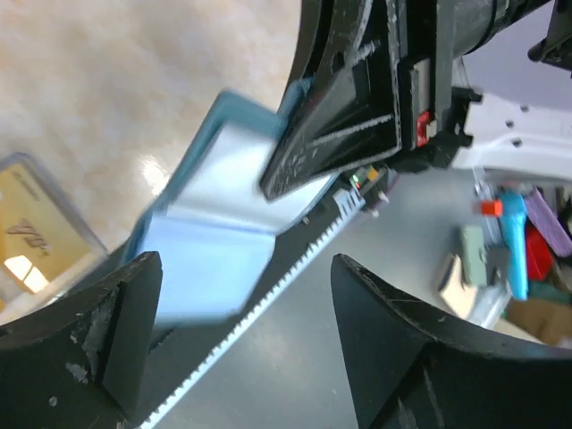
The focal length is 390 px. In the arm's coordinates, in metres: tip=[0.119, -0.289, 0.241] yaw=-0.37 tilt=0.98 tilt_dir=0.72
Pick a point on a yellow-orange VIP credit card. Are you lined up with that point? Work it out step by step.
Yellow-orange VIP credit card: at (6, 212)
Going straight down, the gripper lands at: (157, 242)
Offset right in the image ≈ -0.068 m
Offset up in the image ≈ 0.014 m
Image right, in the arm's axes = (cos(yaw), sin(yaw)) = (cos(-0.37), sin(-0.37)) = (0.932, -0.362)
Image up, in the arm's axes = (-sin(yaw), cos(yaw)) = (0.362, 0.932)
Move = offset right × image right + offset up × image up = -0.068 × (0.932, -0.362) + 0.014 × (0.362, 0.932) = (-0.058, 0.038) m
Target = tip + move = (0.119, -0.289) + (-0.058, 0.038) = (0.061, -0.251) m
Distance to move = √((-0.058)² + 0.038²) = 0.069 m
Lined up (within 0.02 m)? 0.069 ≥ 0.02, so no
